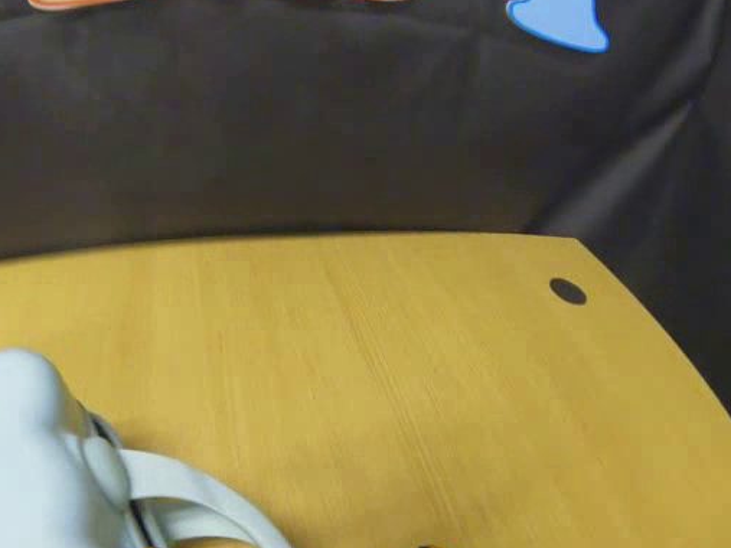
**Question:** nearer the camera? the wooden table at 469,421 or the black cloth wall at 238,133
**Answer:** the wooden table

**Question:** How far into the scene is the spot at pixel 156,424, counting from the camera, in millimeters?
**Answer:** 279 millimeters

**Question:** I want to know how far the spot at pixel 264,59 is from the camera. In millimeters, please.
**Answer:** 374 millimeters

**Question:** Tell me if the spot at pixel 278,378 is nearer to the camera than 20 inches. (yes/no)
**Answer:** yes

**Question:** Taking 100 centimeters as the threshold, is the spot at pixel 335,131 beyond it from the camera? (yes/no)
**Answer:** no

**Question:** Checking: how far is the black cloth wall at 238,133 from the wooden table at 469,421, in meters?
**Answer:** 0.353 meters

